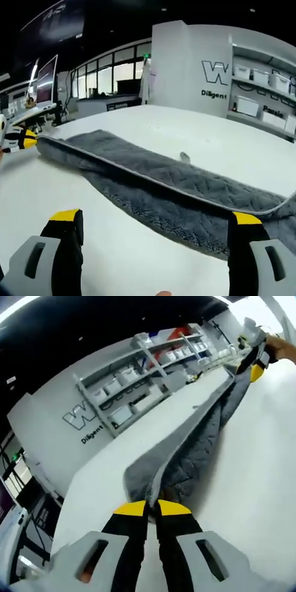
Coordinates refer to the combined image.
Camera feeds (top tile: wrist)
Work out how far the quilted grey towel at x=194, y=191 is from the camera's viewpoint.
It's about 8 inches away.
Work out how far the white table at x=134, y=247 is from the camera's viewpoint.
It's about 5 inches away.
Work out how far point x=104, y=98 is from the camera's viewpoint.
It's about 86 inches away.
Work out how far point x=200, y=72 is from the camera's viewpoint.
It's about 82 inches away.
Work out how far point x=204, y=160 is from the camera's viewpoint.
It's about 12 inches away.
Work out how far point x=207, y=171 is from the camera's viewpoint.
It's about 10 inches away.
